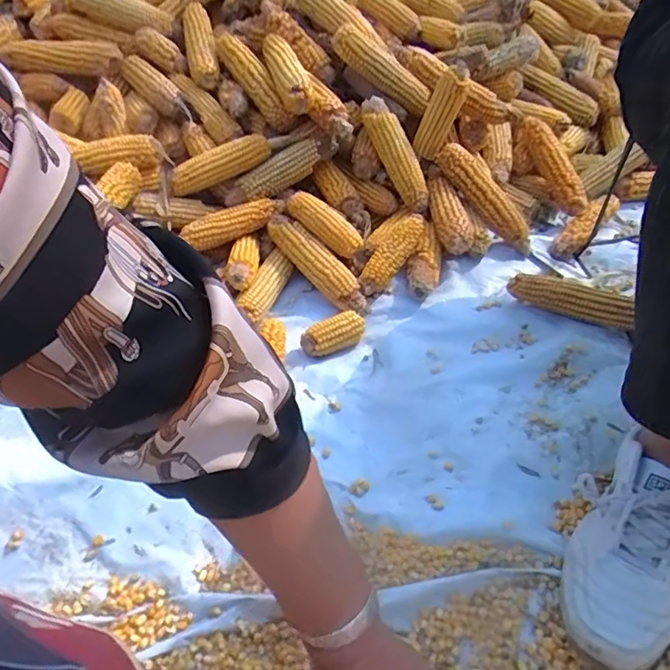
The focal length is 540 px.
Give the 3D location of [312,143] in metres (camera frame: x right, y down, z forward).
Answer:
(-0.035, -0.295, 0.833)

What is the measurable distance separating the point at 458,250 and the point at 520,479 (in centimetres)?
35.2

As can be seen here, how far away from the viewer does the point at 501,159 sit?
0.902 meters

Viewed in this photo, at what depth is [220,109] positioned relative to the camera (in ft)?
2.827

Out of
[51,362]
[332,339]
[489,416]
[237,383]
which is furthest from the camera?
[332,339]

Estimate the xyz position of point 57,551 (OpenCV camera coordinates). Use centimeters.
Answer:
(-30.3, 23.6, 59.2)

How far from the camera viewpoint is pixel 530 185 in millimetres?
943

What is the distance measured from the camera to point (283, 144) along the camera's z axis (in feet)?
2.811

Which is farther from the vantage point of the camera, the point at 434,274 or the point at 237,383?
the point at 434,274

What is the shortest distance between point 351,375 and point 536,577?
12.97 inches

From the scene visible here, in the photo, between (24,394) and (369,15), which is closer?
(24,394)

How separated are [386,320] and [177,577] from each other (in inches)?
16.45

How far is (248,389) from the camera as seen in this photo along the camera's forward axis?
27.7 centimetres

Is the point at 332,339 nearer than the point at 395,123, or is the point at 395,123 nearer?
the point at 332,339

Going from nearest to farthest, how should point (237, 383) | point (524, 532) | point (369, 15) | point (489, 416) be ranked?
point (237, 383) < point (524, 532) < point (489, 416) < point (369, 15)

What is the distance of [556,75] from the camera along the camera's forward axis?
1032 millimetres

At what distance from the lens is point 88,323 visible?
0.221 metres

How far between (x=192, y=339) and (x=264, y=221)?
0.588 meters

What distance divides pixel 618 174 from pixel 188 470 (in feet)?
3.245

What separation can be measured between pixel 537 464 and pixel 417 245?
37.3 centimetres

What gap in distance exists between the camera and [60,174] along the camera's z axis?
0.210m

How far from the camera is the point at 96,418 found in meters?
0.282

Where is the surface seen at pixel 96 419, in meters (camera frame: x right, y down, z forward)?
(-0.124, 0.044, 0.283)
